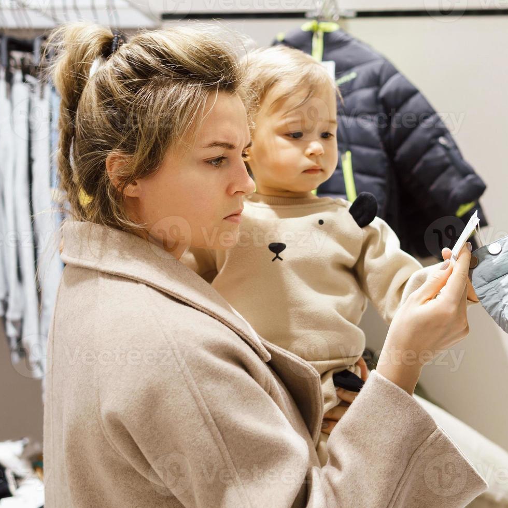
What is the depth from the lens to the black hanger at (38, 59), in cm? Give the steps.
Opposite edges: (39, 35), (37, 77)
Physical span across the line of sight: about 12.4 cm
Span in the image = sqrt((39 - 37)^2 + (77 - 35)^2) = 42 px
Focal length: about 600 px
Depth = focal length * physical span / span in the image = 600 * 12.4 / 42 = 177.1 cm
